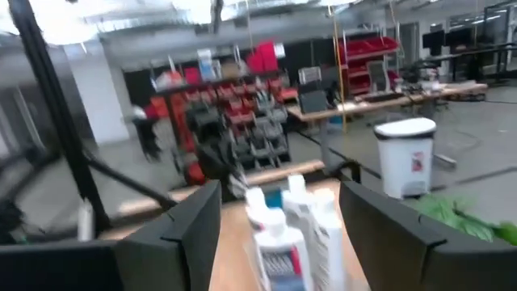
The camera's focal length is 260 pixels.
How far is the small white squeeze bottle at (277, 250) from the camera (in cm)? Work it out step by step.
Real size ≈ 6.4 cm
Endpoints: (257, 254), (305, 247)
Size in pixels = √((305 - 257)² + (254 - 247)²) = 49 px
Depth = focal length · real size / size in pixels = 260 · 6.4 / 49 = 34.0 cm
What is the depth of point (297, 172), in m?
0.901
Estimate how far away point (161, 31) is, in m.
4.349
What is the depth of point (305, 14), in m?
4.657
